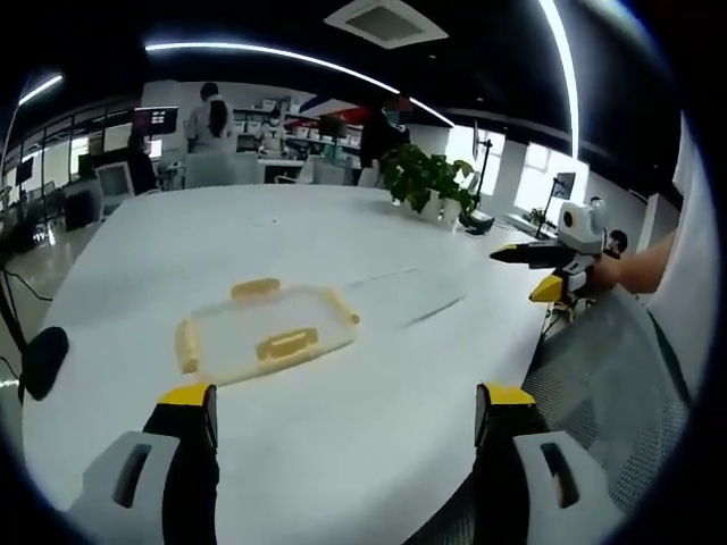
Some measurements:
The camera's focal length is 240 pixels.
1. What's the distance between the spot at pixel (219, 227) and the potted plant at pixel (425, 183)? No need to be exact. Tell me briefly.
Close to 27 in.
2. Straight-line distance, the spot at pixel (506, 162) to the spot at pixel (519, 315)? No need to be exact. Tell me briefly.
211 in
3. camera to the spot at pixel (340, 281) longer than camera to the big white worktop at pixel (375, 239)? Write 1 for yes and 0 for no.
0
